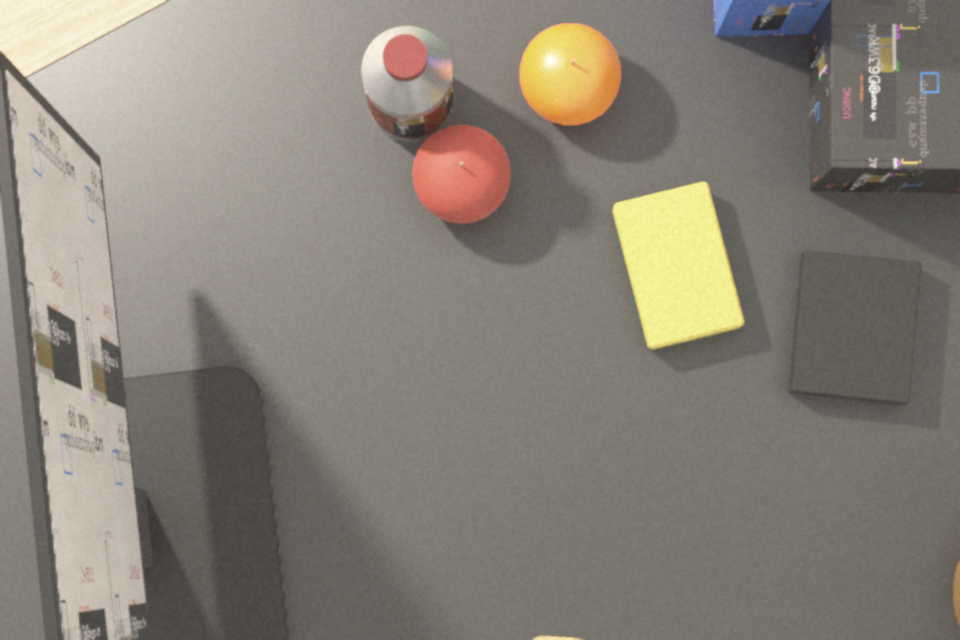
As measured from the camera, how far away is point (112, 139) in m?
1.577

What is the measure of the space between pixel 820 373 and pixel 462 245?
0.276 metres

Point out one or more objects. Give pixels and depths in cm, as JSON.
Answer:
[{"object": "bottle", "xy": [408, 83], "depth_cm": 145.6}]

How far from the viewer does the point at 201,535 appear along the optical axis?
153.5 cm

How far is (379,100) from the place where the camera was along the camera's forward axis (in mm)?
1476

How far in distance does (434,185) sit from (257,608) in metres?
0.328

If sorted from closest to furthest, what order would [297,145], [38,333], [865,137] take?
1. [38,333]
2. [865,137]
3. [297,145]

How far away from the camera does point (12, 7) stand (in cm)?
225.6

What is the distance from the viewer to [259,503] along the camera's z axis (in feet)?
5.045

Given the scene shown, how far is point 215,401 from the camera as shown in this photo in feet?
5.071

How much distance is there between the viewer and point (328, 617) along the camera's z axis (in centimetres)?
153.9

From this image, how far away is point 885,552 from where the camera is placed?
1545 millimetres

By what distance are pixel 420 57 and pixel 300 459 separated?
313mm

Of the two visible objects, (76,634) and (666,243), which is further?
(666,243)

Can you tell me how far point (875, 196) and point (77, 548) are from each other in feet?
2.227

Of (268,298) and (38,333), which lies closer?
(38,333)

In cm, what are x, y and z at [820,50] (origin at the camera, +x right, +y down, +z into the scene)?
(24.4, -19.3, 153.3)

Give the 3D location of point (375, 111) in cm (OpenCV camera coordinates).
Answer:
(-7.4, -14.8, 151.8)
